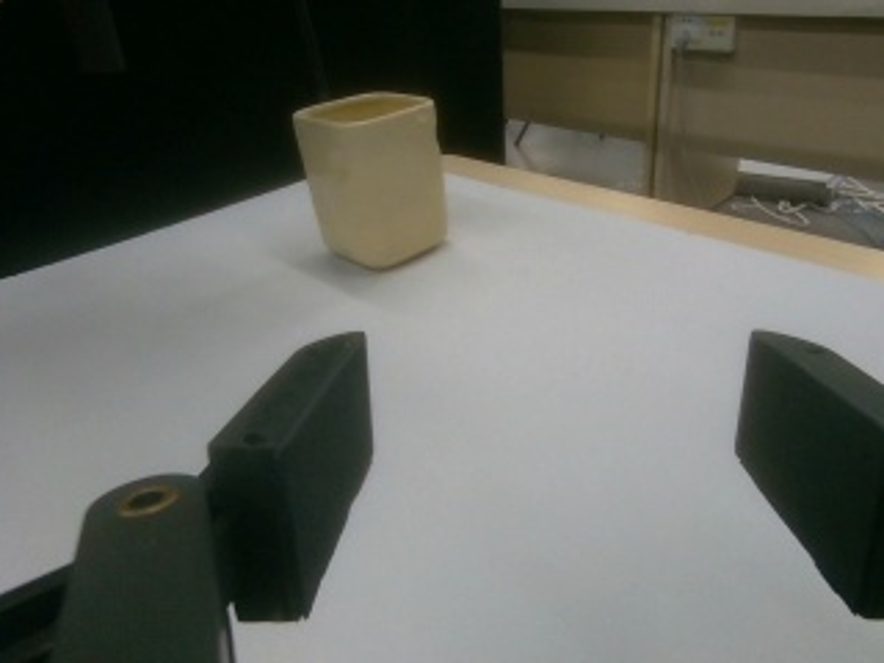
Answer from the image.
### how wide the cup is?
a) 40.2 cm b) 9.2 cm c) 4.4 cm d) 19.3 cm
b)

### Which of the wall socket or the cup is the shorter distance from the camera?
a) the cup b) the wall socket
a)

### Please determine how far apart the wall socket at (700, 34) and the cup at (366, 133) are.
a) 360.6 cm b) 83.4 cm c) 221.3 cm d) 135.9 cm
d)

